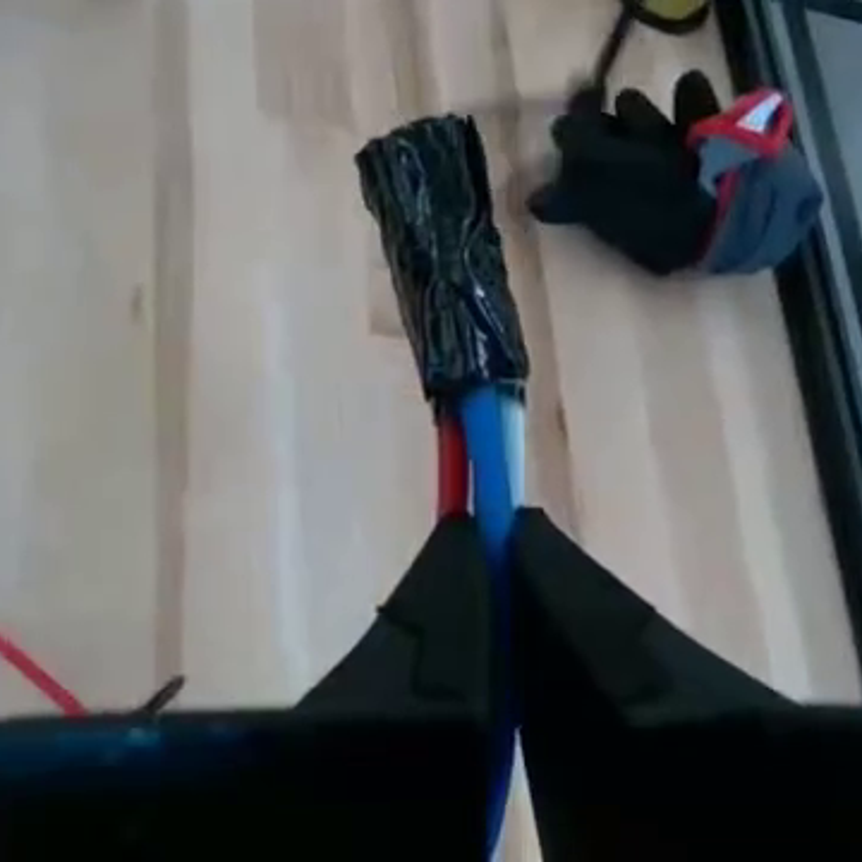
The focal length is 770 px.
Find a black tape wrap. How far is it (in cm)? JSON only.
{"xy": [420, 164], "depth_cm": 11.0}
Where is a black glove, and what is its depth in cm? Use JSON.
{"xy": [628, 192], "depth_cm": 35.1}
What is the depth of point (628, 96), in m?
0.369
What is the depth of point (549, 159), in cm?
39.2
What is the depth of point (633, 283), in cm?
38.8
